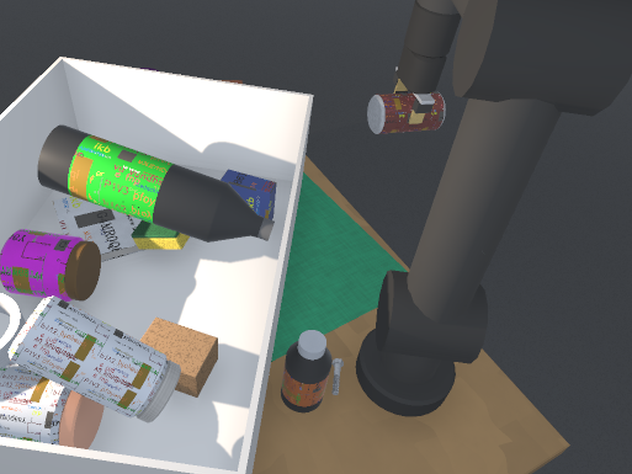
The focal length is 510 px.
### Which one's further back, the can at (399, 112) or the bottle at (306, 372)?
the can

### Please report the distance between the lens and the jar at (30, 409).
47.5 centimeters

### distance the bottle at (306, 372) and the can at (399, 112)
50.8 centimeters

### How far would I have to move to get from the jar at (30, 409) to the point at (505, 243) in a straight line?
179.9 centimeters

